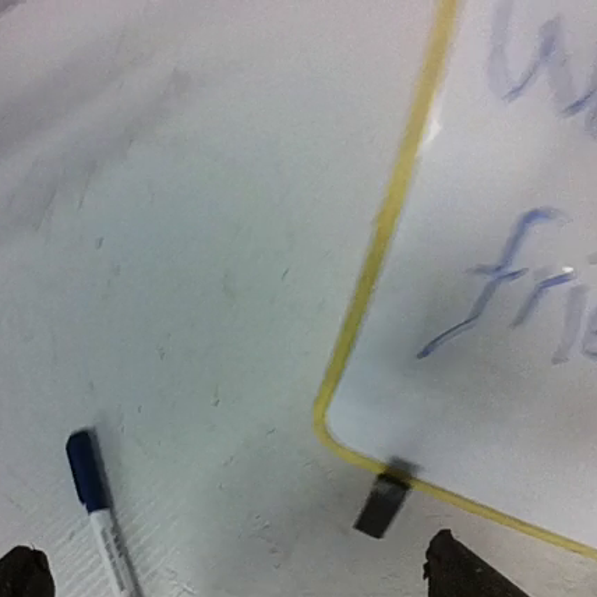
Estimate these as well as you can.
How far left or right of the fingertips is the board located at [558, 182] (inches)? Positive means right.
3.4
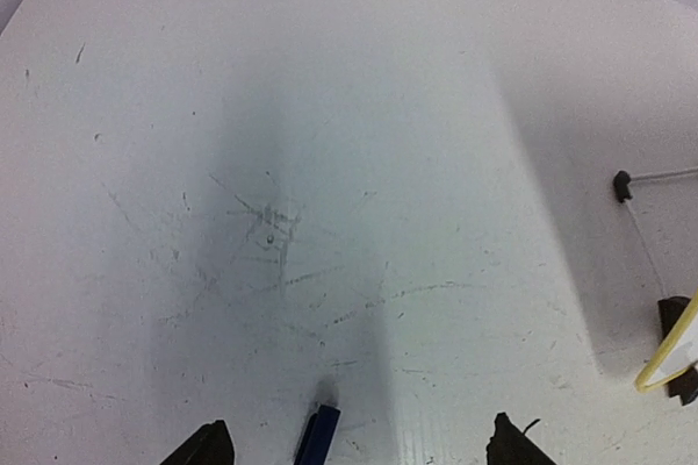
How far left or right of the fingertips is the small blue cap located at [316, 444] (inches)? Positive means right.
-0.9
